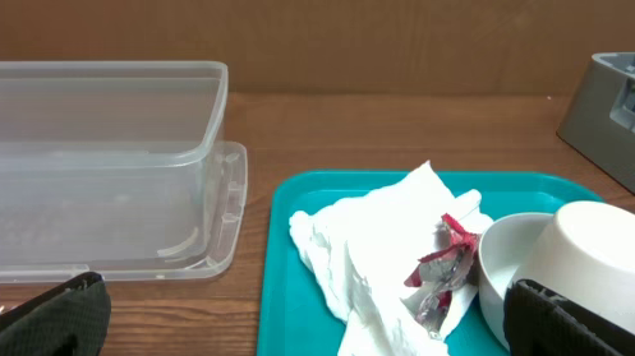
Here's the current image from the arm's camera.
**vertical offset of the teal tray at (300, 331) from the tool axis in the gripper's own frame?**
15.1cm down

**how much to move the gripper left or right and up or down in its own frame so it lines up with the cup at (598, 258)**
15.1cm right; 7.4cm down

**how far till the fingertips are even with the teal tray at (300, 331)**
11.8cm

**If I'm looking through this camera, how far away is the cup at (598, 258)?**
21.5cm

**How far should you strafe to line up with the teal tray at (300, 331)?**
0.6cm left

